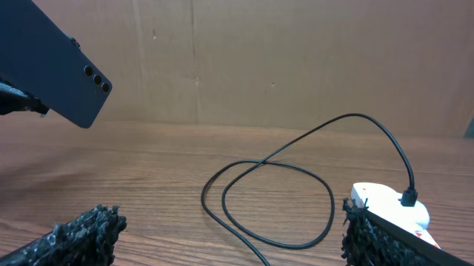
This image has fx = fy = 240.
Prompt: The gripper needs to line up with the black plug at (410, 194); what side-to-side move does that take?
Response: Right by 201 mm

Prompt: Quick check: fingertips to the black plug at (410, 194), along the approach axis, how far?
Response: 149 mm

